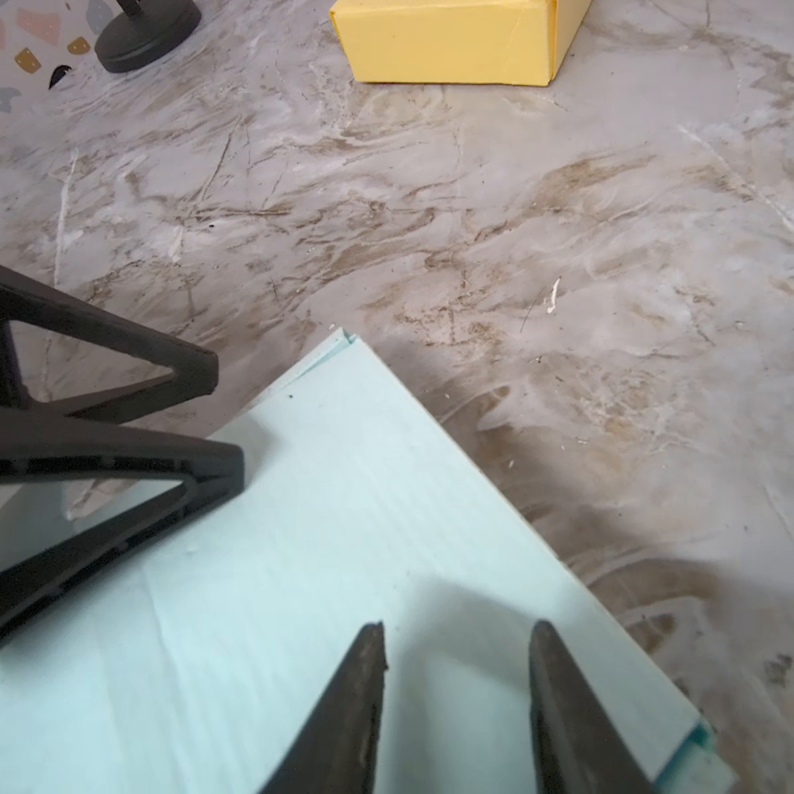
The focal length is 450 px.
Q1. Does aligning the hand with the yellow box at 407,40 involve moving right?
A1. no

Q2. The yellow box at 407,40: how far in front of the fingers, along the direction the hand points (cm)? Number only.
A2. 29.0

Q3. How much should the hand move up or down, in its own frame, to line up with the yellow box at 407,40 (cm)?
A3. up by 14.7

